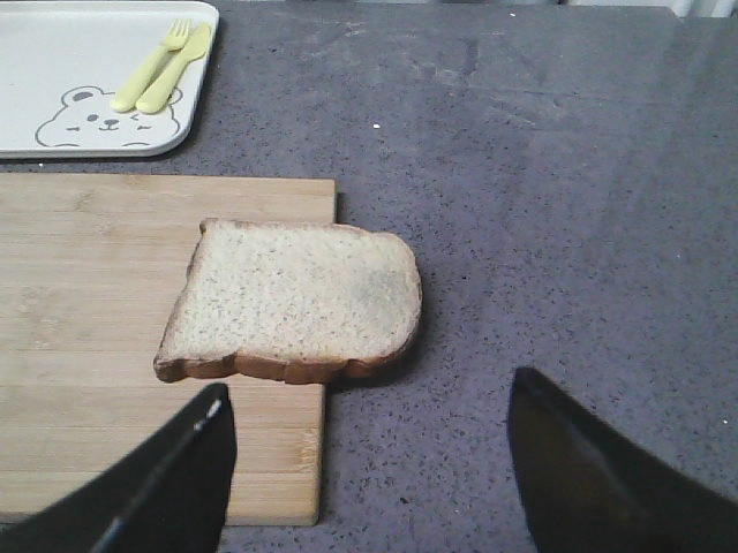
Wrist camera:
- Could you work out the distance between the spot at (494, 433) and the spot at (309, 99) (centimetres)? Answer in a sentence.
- In the real scene, the spot at (494, 433) and the spot at (309, 99) are separated by 34.5 centimetres, point to point.
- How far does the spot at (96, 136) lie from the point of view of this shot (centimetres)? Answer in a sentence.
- In camera coordinates, the spot at (96, 136) has a depth of 46.5 centimetres.
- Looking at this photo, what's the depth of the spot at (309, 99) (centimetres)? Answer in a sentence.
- From where the picture was taken, the spot at (309, 99) is about 51.9 centimetres away.
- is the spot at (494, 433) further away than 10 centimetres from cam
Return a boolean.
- True
